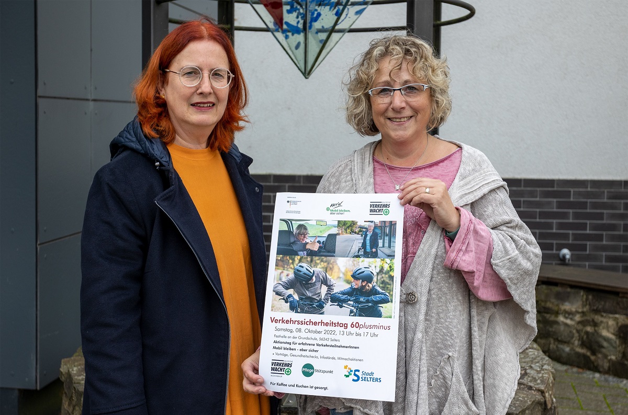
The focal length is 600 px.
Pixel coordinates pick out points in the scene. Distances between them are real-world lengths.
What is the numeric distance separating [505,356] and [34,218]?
123 inches

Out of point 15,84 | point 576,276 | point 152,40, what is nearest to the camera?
point 152,40

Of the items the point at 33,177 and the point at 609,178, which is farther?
the point at 609,178

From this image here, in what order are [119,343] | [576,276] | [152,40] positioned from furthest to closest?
[576,276] → [152,40] → [119,343]

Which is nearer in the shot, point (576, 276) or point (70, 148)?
point (70, 148)

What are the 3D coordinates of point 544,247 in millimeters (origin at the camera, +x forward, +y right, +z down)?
(6410, 2475, 433)

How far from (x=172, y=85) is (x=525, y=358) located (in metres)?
2.70

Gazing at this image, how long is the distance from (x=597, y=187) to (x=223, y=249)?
5.45 m

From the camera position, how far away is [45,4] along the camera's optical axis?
150 inches

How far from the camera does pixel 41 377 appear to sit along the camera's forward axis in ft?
12.9

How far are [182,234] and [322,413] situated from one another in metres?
0.80

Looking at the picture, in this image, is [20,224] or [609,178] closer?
[20,224]

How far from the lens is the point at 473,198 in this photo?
1.83 m

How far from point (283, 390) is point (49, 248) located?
2.78m

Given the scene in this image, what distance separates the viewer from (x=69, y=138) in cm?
417

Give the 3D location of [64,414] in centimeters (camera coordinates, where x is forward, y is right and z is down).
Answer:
(334, -140, 116)

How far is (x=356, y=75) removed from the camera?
202 cm

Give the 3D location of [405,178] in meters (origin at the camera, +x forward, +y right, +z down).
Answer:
(1.93, 0.30, -0.09)

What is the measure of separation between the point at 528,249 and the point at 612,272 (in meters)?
4.36

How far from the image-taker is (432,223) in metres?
1.82

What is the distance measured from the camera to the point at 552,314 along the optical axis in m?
5.39

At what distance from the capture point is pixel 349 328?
1740 mm

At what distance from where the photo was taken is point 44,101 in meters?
3.83
